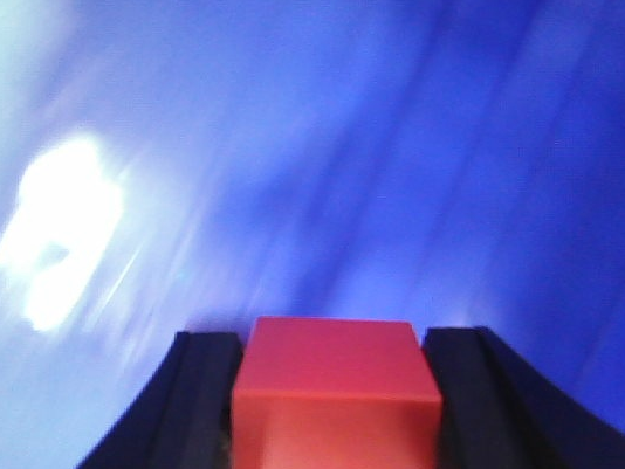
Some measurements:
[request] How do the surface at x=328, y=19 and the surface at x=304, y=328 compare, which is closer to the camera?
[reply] The surface at x=304, y=328.
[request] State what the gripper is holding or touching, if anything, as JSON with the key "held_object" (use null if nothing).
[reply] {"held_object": "red block"}
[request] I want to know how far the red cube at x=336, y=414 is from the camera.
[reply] 9.1 cm.
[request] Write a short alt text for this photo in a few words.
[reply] Red block between dark gripper fingers, shiny blue background
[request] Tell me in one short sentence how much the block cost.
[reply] The photo doesn't show what the block cost, so I can't tell.
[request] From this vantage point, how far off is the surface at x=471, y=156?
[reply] 25.4 cm.
